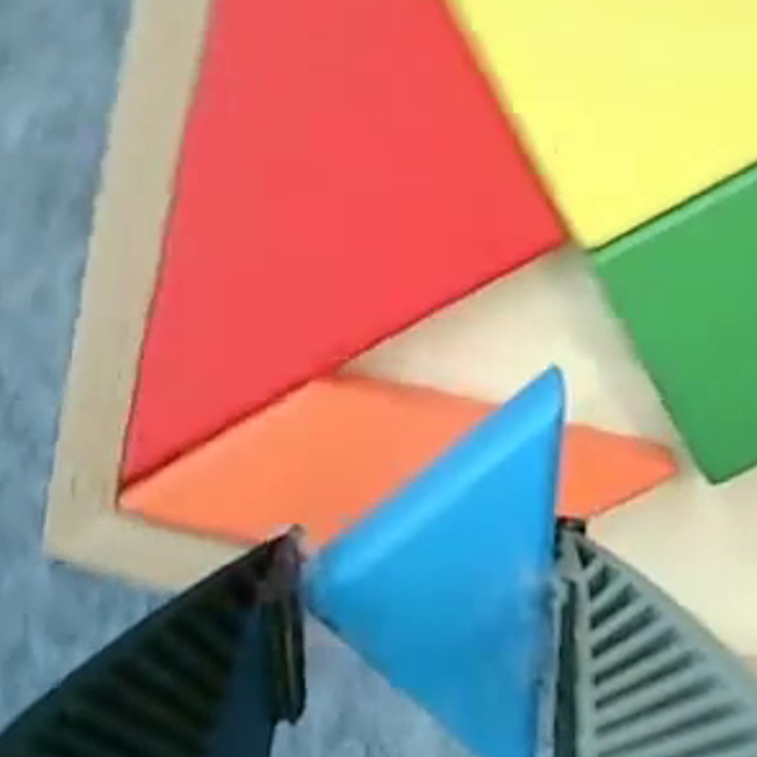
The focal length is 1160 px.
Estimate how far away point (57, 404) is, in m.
0.163
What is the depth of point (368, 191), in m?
0.139
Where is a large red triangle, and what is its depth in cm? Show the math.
Location: (352, 180)
Opposite edges: (194, 108), (531, 173)
Size in pixels = √((531 − 194)² + (173 − 108)²) = 343 px
Actual size ≈ 4.1 cm
Depth = focal length × actual size ÷ size in pixels = 1160 × 4.1 ÷ 343 = 13.9 cm
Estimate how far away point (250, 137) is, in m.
0.139
